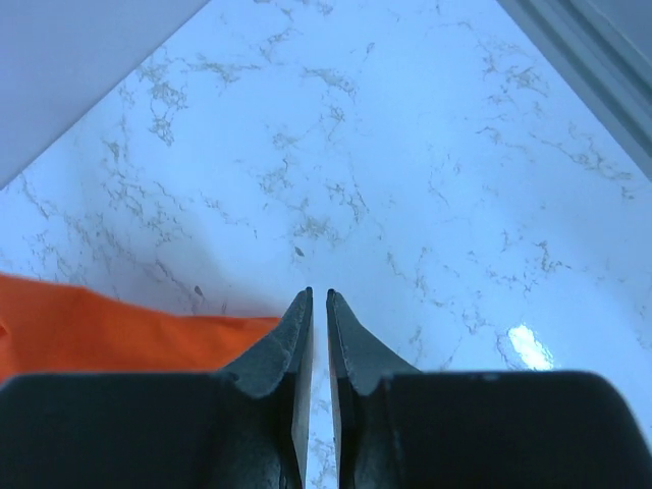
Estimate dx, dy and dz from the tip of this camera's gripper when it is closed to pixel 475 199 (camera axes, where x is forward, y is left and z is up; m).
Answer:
(0.193, -0.132, 0.061)

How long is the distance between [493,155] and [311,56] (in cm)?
21.9

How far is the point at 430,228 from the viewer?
0.353 metres

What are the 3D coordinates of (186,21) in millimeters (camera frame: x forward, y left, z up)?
(501, 175, 284)

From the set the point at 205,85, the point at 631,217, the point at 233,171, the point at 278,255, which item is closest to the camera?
the point at 631,217

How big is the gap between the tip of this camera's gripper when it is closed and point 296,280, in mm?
248

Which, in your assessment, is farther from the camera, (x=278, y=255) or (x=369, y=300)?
(x=278, y=255)

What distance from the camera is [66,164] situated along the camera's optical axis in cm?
55.3

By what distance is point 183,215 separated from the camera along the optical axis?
1.511 feet

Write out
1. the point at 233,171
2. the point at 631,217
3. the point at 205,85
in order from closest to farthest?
the point at 631,217, the point at 233,171, the point at 205,85

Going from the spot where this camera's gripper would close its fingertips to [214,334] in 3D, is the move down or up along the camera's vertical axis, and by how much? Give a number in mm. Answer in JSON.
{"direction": "down", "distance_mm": 67}

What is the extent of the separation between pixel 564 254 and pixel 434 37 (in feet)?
0.757

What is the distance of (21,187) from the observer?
0.584m

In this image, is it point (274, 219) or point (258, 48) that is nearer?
point (274, 219)

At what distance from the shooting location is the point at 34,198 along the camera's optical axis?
57.1cm

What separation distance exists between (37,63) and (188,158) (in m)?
0.211

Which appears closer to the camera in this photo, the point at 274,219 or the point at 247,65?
the point at 274,219

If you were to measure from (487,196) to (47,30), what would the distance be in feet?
1.634

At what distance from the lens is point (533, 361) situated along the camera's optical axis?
0.310m

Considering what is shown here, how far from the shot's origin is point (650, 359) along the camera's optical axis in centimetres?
28.3

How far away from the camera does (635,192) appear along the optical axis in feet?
0.981

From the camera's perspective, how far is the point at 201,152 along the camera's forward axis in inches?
18.26

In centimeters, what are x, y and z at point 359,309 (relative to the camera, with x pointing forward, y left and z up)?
(12.3, -1.1, -2.0)

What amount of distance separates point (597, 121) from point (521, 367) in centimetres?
20.5

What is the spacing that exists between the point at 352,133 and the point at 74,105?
0.401 m

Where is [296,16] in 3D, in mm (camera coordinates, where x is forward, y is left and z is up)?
(438, 30, 254)

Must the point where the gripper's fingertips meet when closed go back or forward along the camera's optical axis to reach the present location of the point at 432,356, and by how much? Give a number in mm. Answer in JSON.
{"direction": "forward", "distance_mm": 190}
